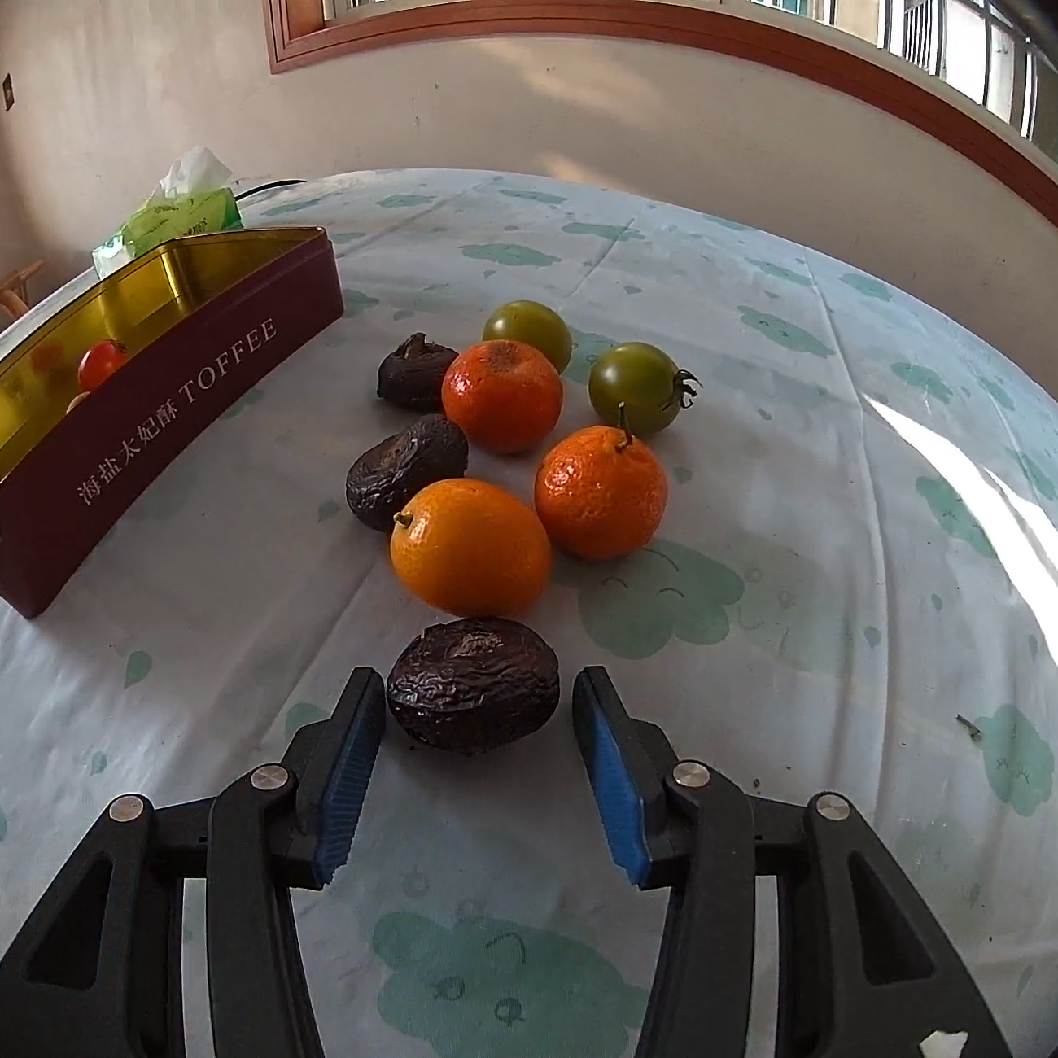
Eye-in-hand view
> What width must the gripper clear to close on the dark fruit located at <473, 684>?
Roughly 3.8 cm.
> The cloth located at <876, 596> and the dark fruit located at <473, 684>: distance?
Roughly 14.9 cm.
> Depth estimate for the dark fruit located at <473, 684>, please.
Roughly 10.0 cm.
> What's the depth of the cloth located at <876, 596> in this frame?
Roughly 13.7 cm.
